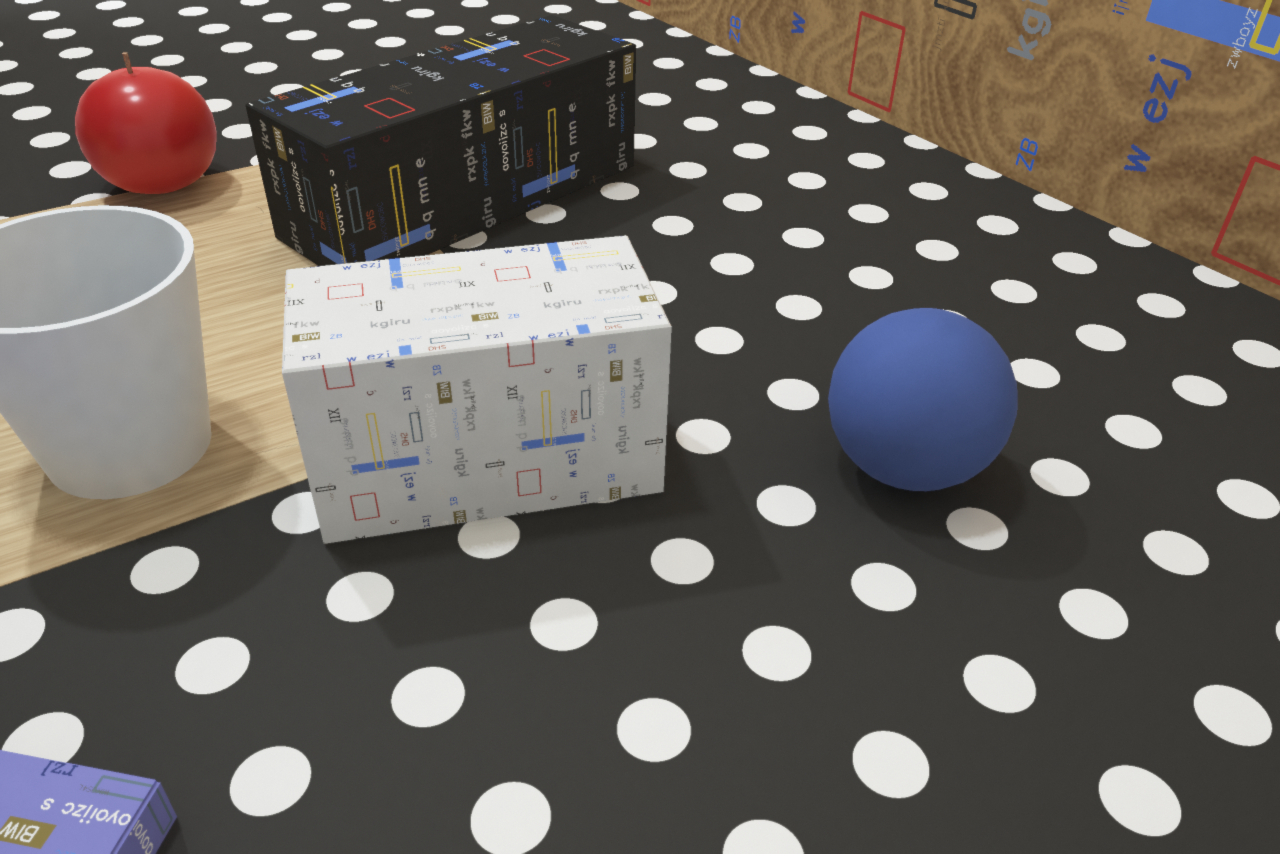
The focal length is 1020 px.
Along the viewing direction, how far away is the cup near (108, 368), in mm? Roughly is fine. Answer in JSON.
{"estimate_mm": 333}
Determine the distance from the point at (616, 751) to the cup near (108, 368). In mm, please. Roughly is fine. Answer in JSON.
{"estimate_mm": 204}
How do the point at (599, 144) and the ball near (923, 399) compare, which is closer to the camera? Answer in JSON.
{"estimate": "ball near (923, 399)"}
